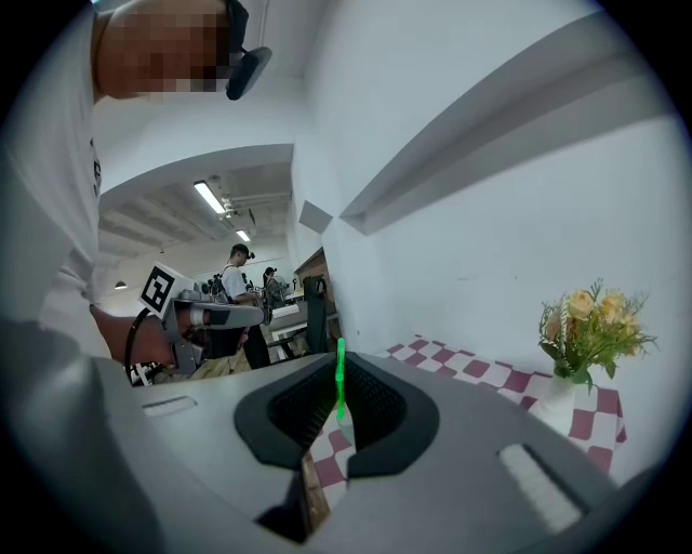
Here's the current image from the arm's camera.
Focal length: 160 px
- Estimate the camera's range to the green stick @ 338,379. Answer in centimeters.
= 9.9
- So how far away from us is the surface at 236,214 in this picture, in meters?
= 3.133
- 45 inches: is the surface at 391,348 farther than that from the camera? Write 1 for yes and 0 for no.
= 0
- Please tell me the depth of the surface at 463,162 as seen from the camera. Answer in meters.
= 0.385
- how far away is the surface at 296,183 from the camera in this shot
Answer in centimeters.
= 107.3
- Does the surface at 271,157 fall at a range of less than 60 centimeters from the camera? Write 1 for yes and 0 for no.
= 0
